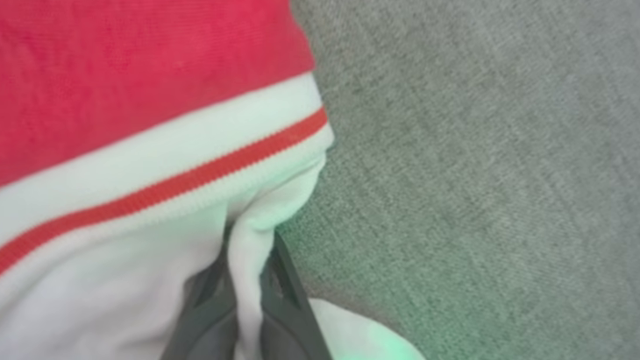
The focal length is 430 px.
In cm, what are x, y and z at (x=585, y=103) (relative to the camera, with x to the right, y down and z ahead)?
(7.1, -2.1, 12.9)

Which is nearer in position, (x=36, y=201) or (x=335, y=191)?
(x=36, y=201)

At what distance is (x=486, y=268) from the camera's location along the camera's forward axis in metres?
0.11

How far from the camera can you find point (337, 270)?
0.10 meters

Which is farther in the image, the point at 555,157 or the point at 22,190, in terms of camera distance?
the point at 555,157

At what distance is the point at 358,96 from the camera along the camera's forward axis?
0.339 ft

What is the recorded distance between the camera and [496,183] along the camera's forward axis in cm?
11.7

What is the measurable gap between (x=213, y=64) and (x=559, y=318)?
0.11 meters

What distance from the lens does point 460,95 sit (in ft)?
0.37

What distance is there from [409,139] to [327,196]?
0.082 feet

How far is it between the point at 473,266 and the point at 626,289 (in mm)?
49

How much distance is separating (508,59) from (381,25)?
36mm

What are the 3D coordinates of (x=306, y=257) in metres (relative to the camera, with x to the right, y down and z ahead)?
(-0.003, 0.017, 0.098)

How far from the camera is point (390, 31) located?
10.7cm

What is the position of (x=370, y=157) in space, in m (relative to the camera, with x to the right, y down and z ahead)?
(0.011, -0.005, 0.105)

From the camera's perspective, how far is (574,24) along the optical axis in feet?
0.42

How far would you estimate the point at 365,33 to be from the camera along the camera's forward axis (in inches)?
4.12

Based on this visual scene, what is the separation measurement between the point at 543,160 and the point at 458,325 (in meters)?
0.05

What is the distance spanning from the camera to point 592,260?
0.415ft

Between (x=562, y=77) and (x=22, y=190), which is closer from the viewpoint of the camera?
(x=22, y=190)
